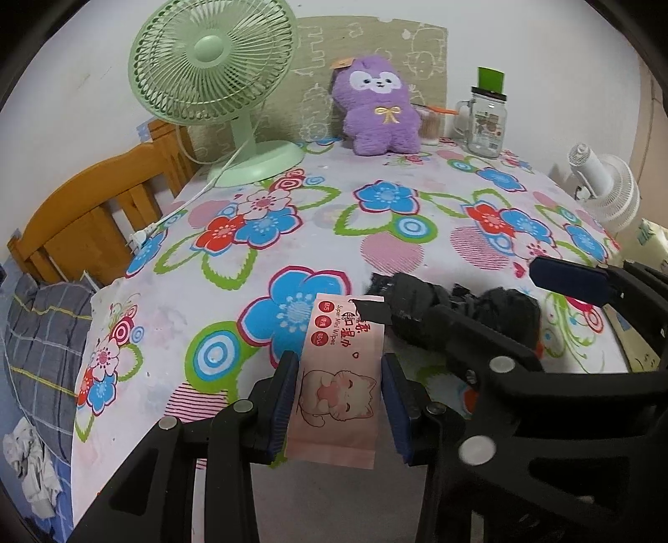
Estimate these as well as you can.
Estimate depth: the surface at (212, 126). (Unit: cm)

~40.6cm

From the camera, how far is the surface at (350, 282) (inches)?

~7.7in

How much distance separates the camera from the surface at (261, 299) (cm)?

~19.0cm

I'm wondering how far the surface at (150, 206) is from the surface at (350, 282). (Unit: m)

~0.560m

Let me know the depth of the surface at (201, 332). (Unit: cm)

~17.3cm

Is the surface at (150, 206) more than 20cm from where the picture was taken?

yes

